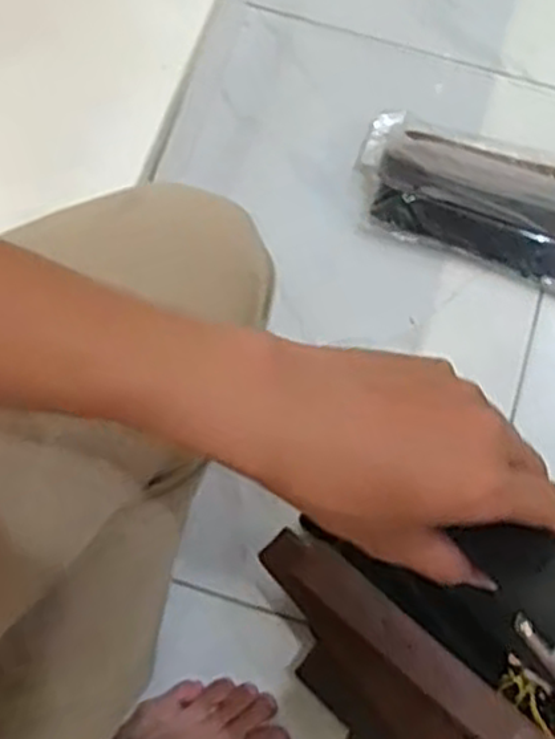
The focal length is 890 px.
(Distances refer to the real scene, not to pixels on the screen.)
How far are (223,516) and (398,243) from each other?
313 mm

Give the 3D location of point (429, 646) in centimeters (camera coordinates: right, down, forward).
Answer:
(11.4, 20.4, 67.8)

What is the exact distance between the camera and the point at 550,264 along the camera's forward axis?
853 millimetres

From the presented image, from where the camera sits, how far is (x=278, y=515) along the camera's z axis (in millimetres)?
803

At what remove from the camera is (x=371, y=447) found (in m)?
0.348

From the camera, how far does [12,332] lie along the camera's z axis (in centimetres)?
31.7

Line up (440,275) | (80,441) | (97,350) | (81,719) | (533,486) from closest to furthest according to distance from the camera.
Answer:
1. (97,350)
2. (533,486)
3. (80,441)
4. (81,719)
5. (440,275)

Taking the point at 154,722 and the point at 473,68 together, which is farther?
the point at 473,68

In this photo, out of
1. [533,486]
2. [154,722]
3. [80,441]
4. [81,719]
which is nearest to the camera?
[533,486]

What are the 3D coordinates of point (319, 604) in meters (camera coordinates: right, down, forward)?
(0.033, 0.175, 0.693)

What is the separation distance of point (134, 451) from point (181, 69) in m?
0.287

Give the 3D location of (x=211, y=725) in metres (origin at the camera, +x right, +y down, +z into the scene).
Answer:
(-0.050, 0.284, 0.760)

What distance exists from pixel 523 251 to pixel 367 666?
0.417m

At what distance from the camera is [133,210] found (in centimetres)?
47.9

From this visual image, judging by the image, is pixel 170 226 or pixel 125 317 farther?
pixel 170 226

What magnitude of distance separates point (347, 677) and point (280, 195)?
1.510 ft

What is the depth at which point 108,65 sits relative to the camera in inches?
24.22

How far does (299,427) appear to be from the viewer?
34.4 cm

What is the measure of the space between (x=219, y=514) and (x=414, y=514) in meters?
0.467

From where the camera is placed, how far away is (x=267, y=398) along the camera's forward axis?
0.341m

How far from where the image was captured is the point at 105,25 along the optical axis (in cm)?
62.0

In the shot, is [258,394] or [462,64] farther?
[462,64]

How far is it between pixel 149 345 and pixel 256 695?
0.524 meters
